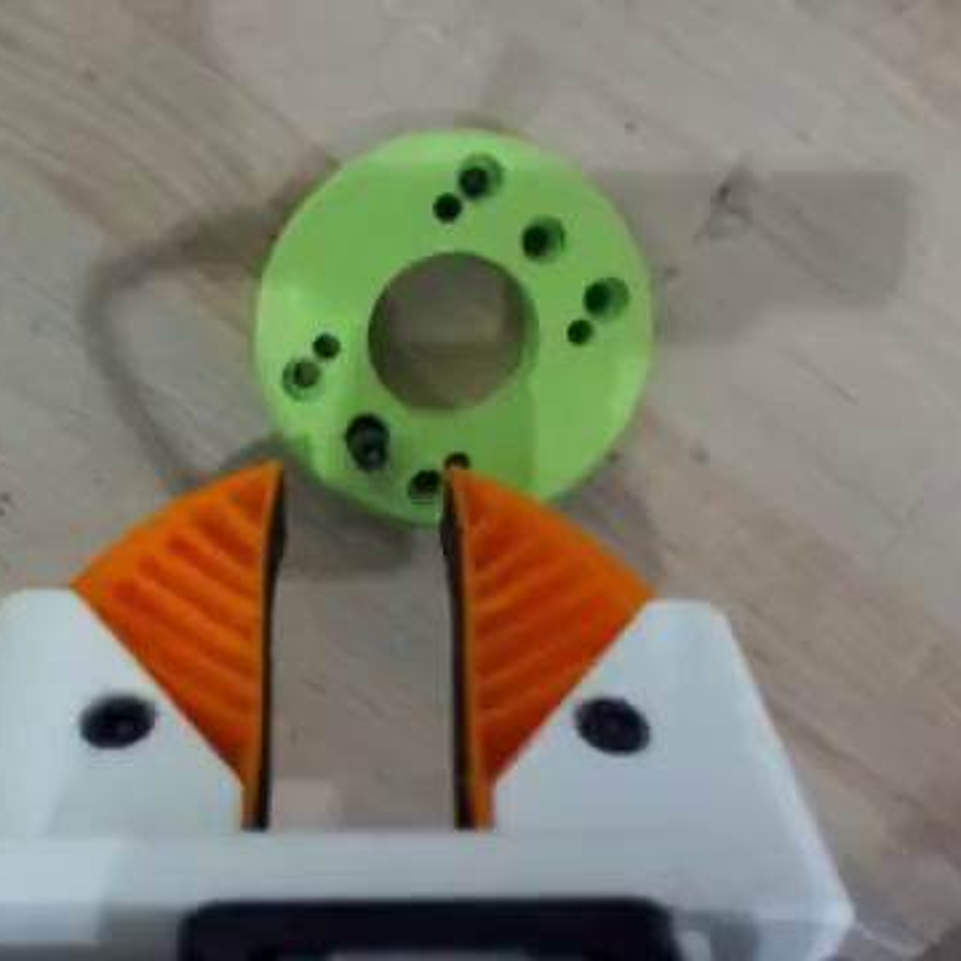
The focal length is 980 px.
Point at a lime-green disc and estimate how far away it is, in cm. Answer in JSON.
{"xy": [460, 190], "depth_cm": 21.1}
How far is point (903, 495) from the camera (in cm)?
23.7
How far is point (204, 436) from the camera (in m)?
0.240
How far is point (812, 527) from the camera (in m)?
0.239
